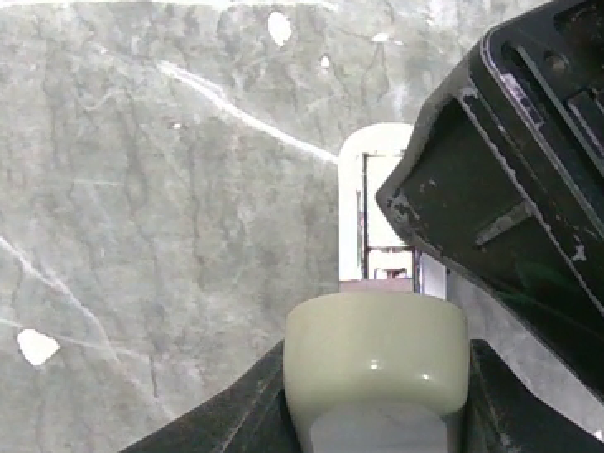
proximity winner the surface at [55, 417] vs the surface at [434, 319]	surface at [434, 319]
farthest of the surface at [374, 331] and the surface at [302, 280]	surface at [302, 280]
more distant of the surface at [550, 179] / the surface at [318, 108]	surface at [318, 108]
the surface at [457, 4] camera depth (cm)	20.9
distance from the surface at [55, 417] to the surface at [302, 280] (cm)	7.6
